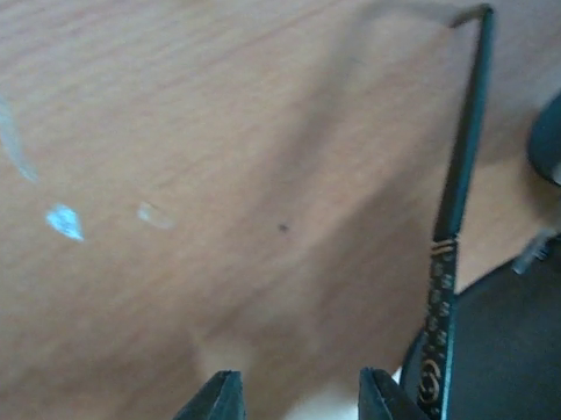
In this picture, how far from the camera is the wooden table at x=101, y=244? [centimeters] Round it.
10
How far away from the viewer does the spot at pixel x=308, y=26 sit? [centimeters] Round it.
13
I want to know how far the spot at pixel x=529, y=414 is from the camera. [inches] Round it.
3
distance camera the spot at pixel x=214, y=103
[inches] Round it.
5
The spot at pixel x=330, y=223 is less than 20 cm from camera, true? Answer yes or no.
Yes
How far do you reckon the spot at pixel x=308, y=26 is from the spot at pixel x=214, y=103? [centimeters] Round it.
4
